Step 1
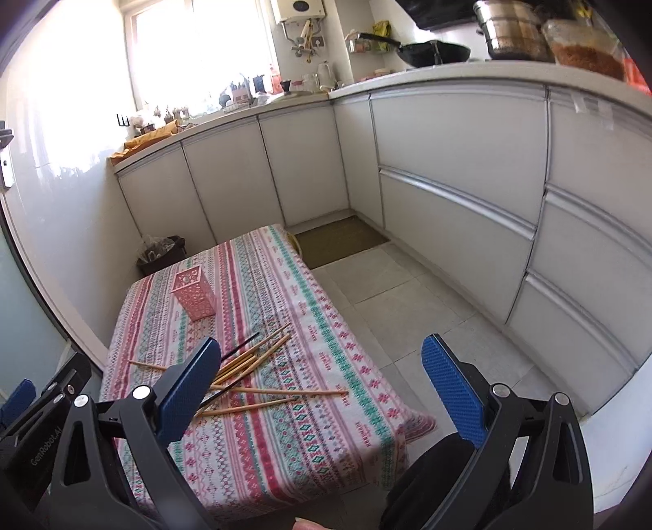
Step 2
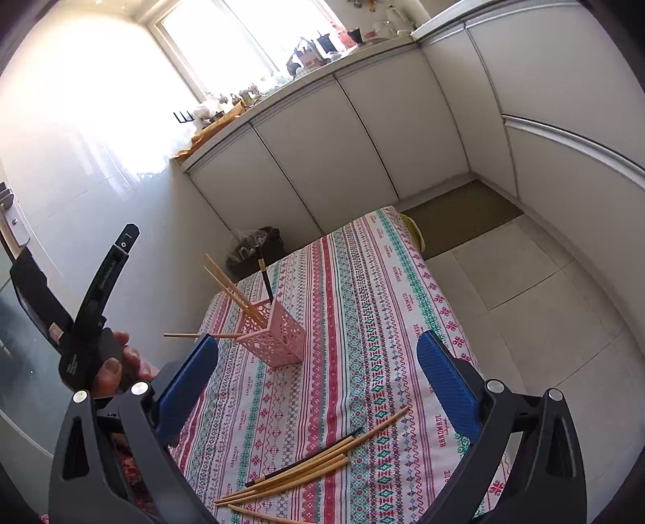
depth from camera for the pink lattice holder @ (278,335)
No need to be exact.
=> 37 centimetres.
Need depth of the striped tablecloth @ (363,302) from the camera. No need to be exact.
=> 43 centimetres.
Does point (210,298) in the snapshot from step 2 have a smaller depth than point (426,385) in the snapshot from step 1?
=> No.
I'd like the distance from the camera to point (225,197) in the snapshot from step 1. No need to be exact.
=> 121 centimetres.
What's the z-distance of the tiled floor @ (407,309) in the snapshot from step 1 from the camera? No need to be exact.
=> 87 centimetres.
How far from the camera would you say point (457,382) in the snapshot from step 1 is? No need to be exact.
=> 7 centimetres.
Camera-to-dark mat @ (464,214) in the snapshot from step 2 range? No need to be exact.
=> 91 centimetres.
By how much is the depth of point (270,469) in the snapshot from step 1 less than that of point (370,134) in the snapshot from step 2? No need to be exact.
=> 67 centimetres.
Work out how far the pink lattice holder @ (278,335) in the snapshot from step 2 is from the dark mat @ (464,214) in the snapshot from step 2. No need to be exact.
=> 94 centimetres.
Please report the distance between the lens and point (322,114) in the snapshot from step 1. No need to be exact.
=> 116 centimetres.
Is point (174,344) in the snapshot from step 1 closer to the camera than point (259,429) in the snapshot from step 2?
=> No.
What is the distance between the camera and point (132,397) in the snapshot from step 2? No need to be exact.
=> 6 centimetres.
